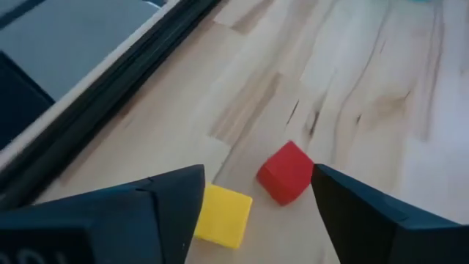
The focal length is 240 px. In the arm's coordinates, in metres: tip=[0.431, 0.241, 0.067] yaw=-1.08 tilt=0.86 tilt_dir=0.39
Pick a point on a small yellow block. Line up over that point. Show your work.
Small yellow block: at (222, 215)
Spot straight below the gripper: (248, 193)
Gap right in the image ~ -0.015 m
Gap up in the image ~ -0.013 m
Image right, in the arm's axes = (cos(yaw), sin(yaw)) = (cos(-1.08), sin(-1.08)) = (0.471, -0.882)
Image up, in the arm's axes = (-sin(yaw), cos(yaw)) = (0.882, 0.471)
Move = gap right * image right + gap up * image up = -0.015 * (0.471, -0.882) + (-0.013) * (0.882, 0.471) = (-0.019, 0.007) m
Goal = tip + move = (0.431, 0.241) + (-0.019, 0.007) = (0.412, 0.248) m
Length of the move = sqrt((-0.019)**2 + 0.007**2) = 0.02025 m
Lined up before the move (within 0.02 m)? 0.02025 >= 0.02, so no
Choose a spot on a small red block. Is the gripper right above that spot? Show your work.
Small red block: at (285, 172)
Spot straight below the gripper: (248, 193)
Gap right in the image ~ 0.026 m
Gap up in the image ~ 0.017 m
Image right, in the arm's axes = (cos(yaw), sin(yaw)) = (cos(-1.08), sin(-1.08)) = (0.471, -0.882)
Image up, in the arm's axes = (-sin(yaw), cos(yaw)) = (0.882, 0.471)
Move = gap right * image right + gap up * image up = 0.026 * (0.471, -0.882) + 0.017 * (0.882, 0.471) = (0.027, -0.015) m
Goal = tip + move = (0.431, 0.241) + (0.027, -0.015) = (0.458, 0.226) m
Length of the move = sqrt(0.027**2 + (-0.015)**2) = 0.031 m
Lined up (within 0.02 m)? 0.031 >= 0.02, so no
